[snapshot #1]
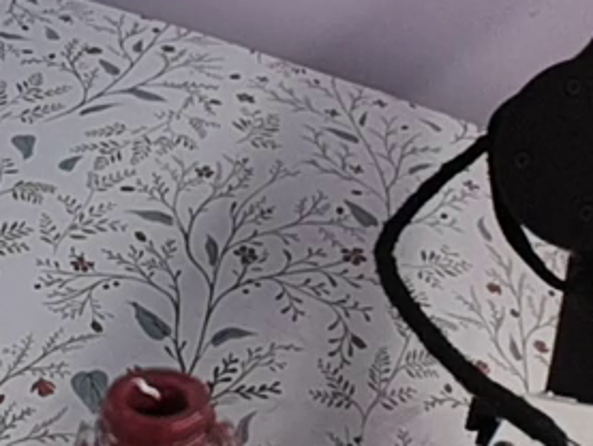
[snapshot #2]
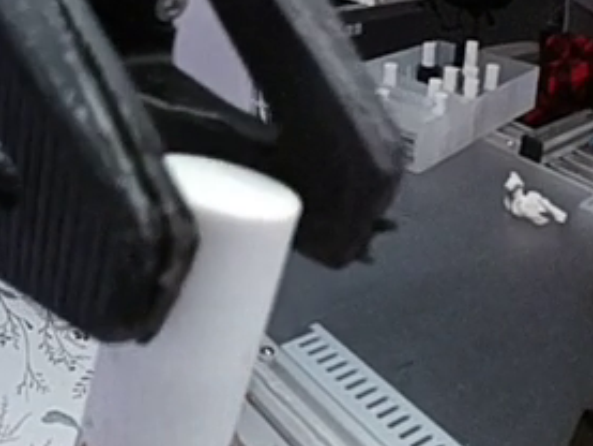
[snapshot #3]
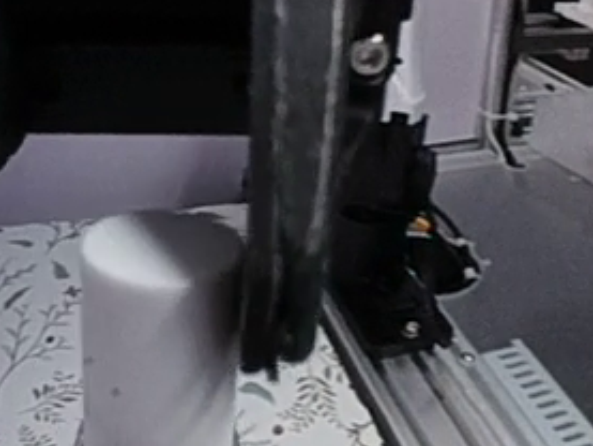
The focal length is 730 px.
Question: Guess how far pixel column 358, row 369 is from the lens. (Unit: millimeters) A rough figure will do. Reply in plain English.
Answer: About 504mm from the camera.

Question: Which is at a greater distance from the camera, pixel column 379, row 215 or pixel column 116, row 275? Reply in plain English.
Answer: That's pixel column 379, row 215.

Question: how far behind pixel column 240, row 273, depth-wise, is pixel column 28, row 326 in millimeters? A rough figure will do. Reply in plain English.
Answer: My estimate is 456mm.

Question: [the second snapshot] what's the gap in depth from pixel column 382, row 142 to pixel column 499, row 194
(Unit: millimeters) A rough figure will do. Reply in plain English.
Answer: About 669mm.

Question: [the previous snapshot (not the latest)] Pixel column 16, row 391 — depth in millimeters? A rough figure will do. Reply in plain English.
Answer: Approximately 467mm.

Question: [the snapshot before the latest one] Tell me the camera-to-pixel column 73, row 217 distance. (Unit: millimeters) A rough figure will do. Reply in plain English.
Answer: Its depth is about 61mm.

